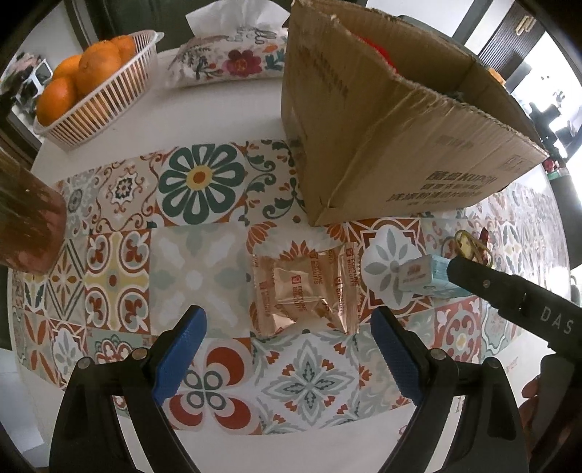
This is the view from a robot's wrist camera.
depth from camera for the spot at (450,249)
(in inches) Close to 8.4 in.
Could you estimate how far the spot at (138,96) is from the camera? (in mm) I'd say 224 mm.
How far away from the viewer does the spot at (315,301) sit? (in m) Looks like 0.151 m.
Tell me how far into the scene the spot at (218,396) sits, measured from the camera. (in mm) 159 mm, roughly.
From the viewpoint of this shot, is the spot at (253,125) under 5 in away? nope
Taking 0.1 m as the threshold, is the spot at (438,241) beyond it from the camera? yep
